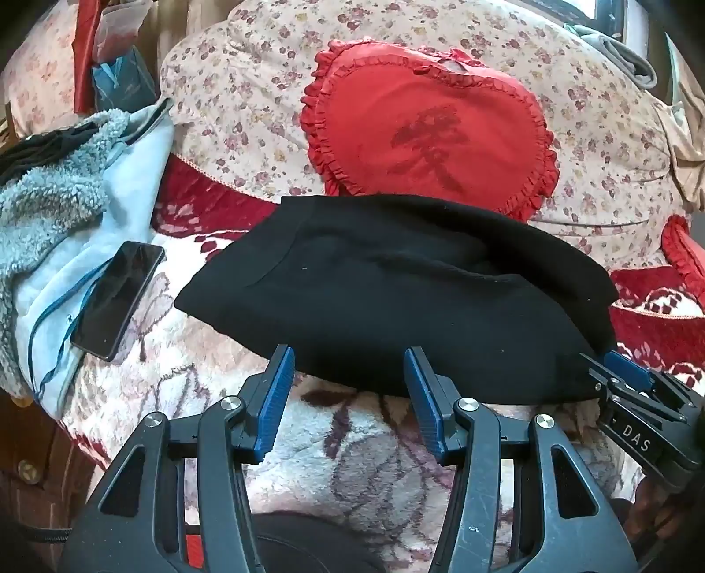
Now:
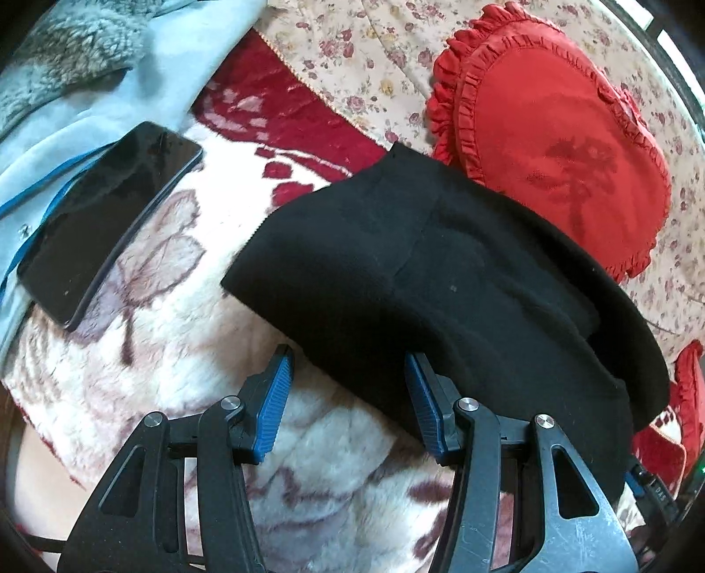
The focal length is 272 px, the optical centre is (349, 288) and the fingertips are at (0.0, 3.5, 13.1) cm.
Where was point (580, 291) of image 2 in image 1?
[466, 234]
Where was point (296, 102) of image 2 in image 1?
[214, 197]
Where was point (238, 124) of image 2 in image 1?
[181, 226]
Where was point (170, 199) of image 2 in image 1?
[152, 281]
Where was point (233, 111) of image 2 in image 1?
[177, 218]
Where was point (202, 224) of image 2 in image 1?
[171, 287]
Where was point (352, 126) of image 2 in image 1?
[256, 198]
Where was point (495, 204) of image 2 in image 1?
[365, 205]
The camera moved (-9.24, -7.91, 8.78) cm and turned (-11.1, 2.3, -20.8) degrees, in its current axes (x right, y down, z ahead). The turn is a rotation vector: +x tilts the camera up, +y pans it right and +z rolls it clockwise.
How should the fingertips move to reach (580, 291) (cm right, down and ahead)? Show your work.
Same point in image 1: (466, 234)
Lens distortion: too large to triangulate
Depth by eye: about 18.8 cm
Right of the camera: about 21.9 cm
Down from the camera: about 0.3 cm
From the fingertips = (right, down, depth) - fingertips = (21.9, 0.3, 18.8) - (0.0, 3.5, 13.1) = (21.9, -3.2, 5.7) cm
Would the fingertips close on that exact spot? no
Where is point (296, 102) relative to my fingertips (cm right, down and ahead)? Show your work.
Same point in image 1: (214, 197)
Lens distortion: too large to triangulate
Depth by eye: about 23.7 cm
Right of the camera: about -5.7 cm
Down from the camera: about -19.9 cm
From the fingertips = (right, down, depth) - fingertips = (-5.7, -19.9, 23.7) - (0.0, 3.5, 13.1) = (-5.7, -23.4, 10.6) cm
Would the fingertips close on that exact spot? no
